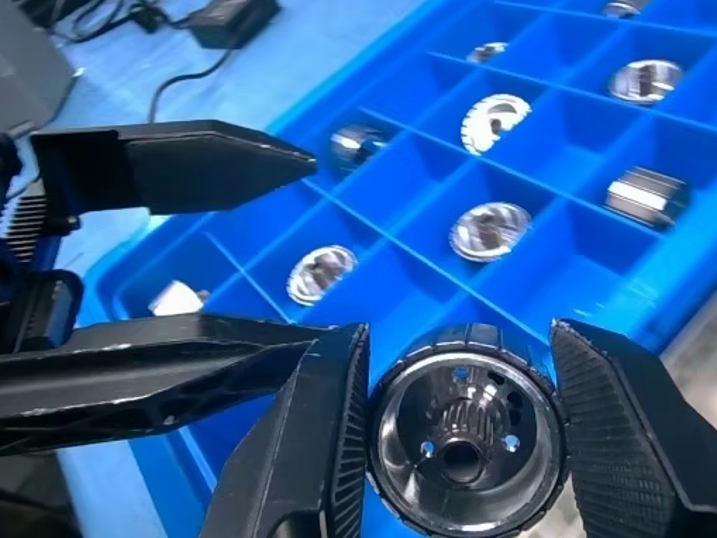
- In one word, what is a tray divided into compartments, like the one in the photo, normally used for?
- Sorting
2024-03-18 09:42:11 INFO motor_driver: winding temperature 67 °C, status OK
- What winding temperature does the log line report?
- 67 °C
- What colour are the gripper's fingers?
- Black
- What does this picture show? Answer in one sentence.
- Black gripper fingers hold a round metal part above a blue divided tray that has more shiny metal parts in its compartments.
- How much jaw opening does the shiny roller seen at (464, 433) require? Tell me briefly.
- Probably around 35 mm.
